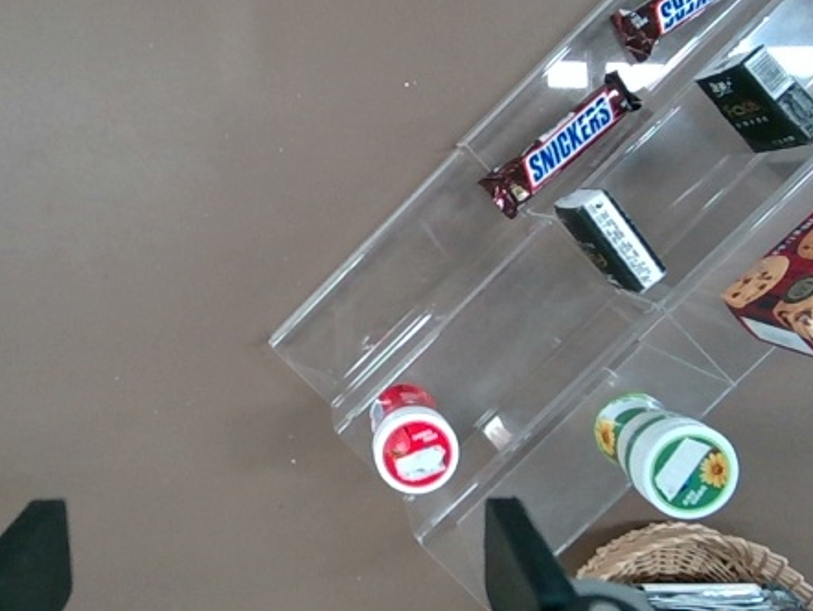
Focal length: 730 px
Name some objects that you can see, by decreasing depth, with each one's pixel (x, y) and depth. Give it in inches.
chocolate bar: [515, 181]; 21.3 in
chocolate bar: [593, 218]; 18.0 in

